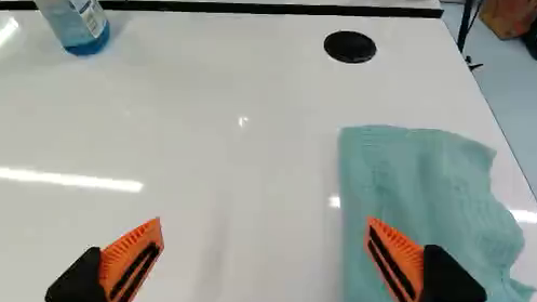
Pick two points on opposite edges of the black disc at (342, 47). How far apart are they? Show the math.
Actual span ≈ 8.7 cm
Endpoints: (324, 47), (375, 47)
Span in pixels = 375 - 324 = 51 px
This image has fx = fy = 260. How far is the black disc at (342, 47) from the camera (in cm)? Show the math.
Distance = focal length · actual span / span in pixels = 260 · 8.7 / 51 = 44.4 cm
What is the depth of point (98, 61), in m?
0.431
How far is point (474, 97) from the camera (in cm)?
37.9
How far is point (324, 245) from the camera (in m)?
0.269
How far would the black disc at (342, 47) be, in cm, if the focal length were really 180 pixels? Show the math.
Distance = focal length · actual span / span in pixels = 180 · 8.7 / 51 = 30.7 cm
